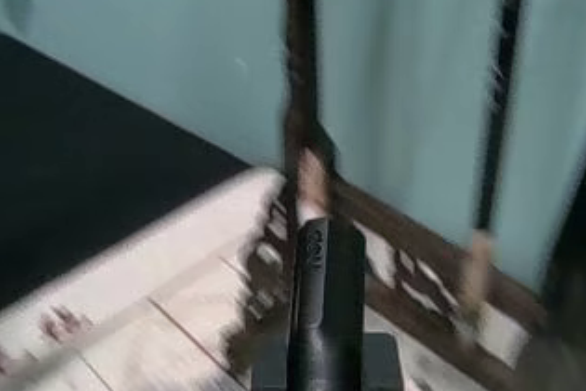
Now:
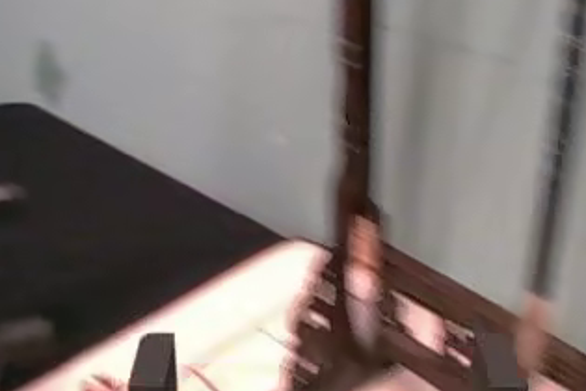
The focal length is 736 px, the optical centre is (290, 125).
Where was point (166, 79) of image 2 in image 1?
[125, 3]
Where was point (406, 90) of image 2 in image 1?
[364, 11]
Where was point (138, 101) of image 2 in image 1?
[100, 27]
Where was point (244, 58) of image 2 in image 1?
out of view
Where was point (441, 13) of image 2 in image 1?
out of view
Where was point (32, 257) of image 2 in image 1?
out of view
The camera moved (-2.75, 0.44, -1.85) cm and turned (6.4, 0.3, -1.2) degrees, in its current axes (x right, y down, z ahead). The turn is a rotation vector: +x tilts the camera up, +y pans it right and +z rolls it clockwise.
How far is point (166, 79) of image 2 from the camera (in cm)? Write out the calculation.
Same point in image 1: (125, 3)
Lens distortion: small
With the camera's turn undone = (125, 3) rotated by (-6.4, -0.3, 1.2) degrees = (125, 83)
Disparity in x = 125 − 166 = -41 px
Pixels from centre = 125 − 290 = -165 px
Depth = (focal length × move right − pixels from centre × move ahead) ÷ disparity = (736 × (-2.75) − (-165) × (-1.85)) ÷ (-41) = (-2024 − 305.25) ÷ (-41) = -2329.25 ÷ (-41) = 56.8 cm
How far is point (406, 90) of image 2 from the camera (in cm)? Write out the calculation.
Same point in image 1: (364, 11)
Lens distortion: small
With the camera's turn undone = (364, 11) rotated by (-6.4, -0.3, 1.2) degrees = (361, 96)
Disparity in x = 361 − 406 = -45 px
Pixels from centre = 361 − 290 = 71 px
Depth = (focal length × move right − pixels from centre × move ahead) ÷ disparity = (736 × (-2.75) − 71 × (-1.85)) ÷ (-45) = (-2024 − (-131.35)) ÷ (-45) = -1892.65 ÷ (-45) = 42.1 cm
